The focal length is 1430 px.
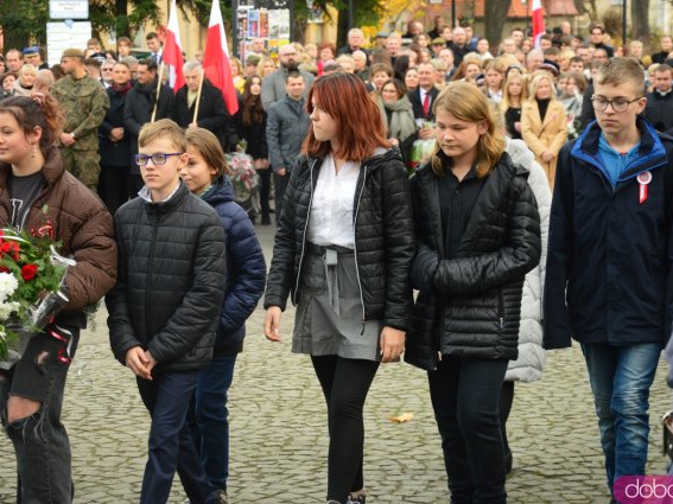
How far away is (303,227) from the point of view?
5730mm

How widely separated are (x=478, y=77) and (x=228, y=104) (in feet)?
13.0

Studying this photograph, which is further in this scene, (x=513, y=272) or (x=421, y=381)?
(x=421, y=381)

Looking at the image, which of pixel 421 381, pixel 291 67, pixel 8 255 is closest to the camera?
pixel 8 255

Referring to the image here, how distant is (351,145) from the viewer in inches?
224

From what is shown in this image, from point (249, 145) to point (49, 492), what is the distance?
1333cm

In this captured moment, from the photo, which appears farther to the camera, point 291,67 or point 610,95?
point 291,67

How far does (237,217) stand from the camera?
620 centimetres

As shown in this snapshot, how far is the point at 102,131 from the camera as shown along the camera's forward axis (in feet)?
56.1

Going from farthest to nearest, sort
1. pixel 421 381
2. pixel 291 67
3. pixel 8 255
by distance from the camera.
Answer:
pixel 291 67
pixel 421 381
pixel 8 255

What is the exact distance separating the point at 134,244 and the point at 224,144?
39.8 ft

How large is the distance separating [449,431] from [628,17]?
65.9 meters

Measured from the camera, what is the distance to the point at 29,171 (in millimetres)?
5582

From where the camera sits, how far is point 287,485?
6519 mm

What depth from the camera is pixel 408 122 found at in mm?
16313

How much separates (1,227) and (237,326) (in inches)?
44.0

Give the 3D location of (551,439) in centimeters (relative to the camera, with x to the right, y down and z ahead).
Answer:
(110, 96, 731)

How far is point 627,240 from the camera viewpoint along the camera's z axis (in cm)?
578

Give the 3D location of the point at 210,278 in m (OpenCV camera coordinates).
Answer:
(-0.49, 0.10, 5.56)

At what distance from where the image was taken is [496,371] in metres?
5.58

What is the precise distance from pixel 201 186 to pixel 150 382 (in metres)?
1.00

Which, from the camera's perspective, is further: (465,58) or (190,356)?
(465,58)

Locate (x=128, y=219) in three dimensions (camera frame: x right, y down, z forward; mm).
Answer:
(-825, -127, 5672)
